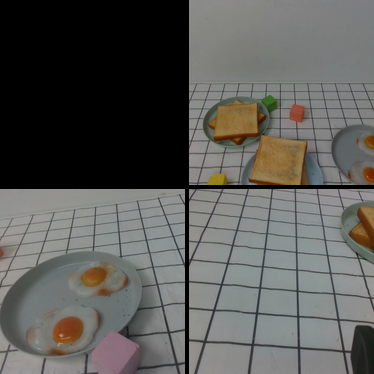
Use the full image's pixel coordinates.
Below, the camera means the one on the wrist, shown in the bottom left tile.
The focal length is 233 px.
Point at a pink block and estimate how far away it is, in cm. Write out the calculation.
Position in the image: (116, 354)
Endpoints: (92, 352), (140, 352)
Apparent size = 140 - 92 = 48 px
True size: about 4.5 cm
Distance from the camera = focal length * true size / apparent size = 233 * 4.5 / 48 = 21.8 cm
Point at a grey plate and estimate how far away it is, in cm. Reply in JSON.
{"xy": [33, 291], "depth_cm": 33.9}
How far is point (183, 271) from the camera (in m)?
0.336
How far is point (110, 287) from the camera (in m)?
0.324
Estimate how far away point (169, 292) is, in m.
0.310
